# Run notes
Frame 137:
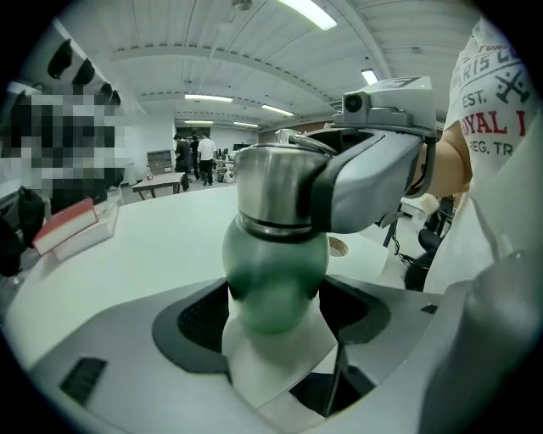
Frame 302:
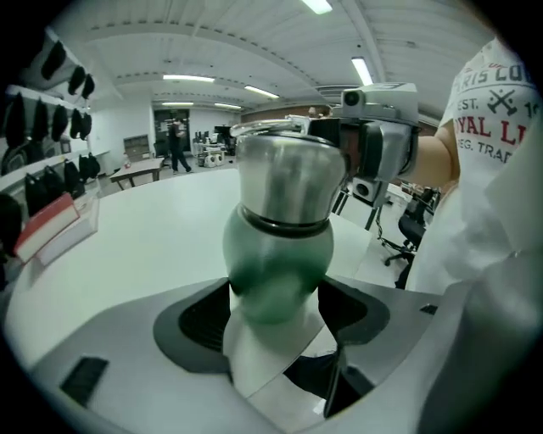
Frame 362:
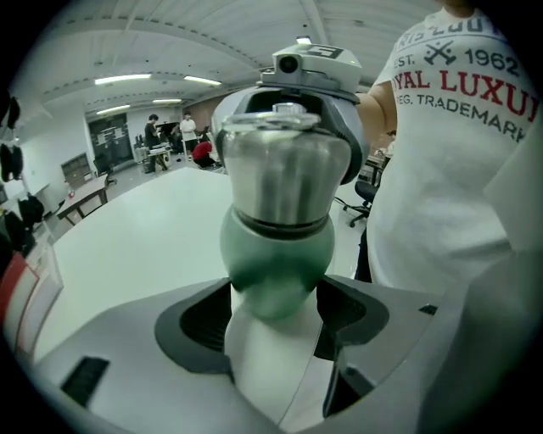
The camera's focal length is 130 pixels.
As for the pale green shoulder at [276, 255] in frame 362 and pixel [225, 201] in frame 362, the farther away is pixel [225, 201] in frame 362.
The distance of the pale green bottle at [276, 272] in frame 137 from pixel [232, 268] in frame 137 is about 3.3 cm.
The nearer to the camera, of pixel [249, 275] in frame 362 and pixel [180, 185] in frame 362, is pixel [249, 275] in frame 362.
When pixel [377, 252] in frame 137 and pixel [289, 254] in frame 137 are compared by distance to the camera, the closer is pixel [289, 254] in frame 137.
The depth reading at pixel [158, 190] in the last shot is 30.0 cm.
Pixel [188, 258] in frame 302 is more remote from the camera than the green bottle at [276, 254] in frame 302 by 7.6 cm.
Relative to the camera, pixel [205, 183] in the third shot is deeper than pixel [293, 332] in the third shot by 24.8 cm.
